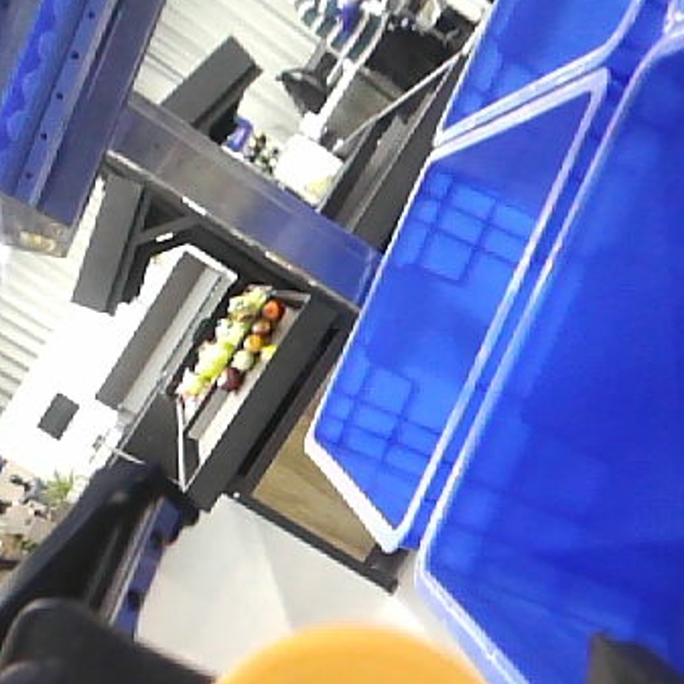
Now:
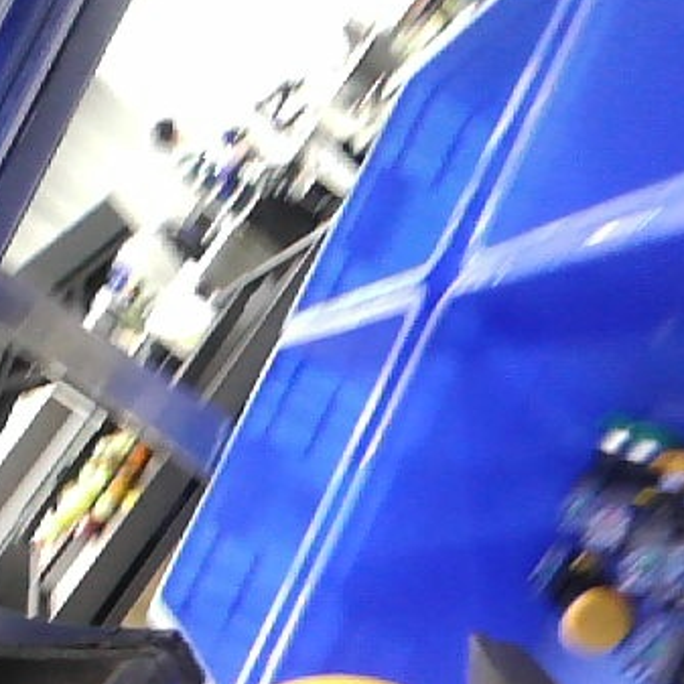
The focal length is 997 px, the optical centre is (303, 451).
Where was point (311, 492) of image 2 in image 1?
[470, 318]
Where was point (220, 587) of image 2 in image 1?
[375, 421]
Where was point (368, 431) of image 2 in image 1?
[549, 230]
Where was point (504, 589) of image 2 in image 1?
out of view
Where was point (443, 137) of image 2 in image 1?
out of view
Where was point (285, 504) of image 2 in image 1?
[440, 335]
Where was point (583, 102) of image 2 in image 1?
out of view
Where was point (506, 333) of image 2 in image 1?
out of view
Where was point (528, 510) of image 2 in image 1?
out of view
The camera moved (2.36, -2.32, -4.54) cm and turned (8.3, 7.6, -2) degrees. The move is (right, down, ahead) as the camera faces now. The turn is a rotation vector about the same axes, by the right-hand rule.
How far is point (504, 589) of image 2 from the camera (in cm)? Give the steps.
Match in image 1: out of view, so can't triangulate
Estimated depth ≈ 64.6 cm
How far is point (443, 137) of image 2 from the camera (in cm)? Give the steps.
Match in image 1: out of view, so can't triangulate
Estimated depth ≈ 107.3 cm
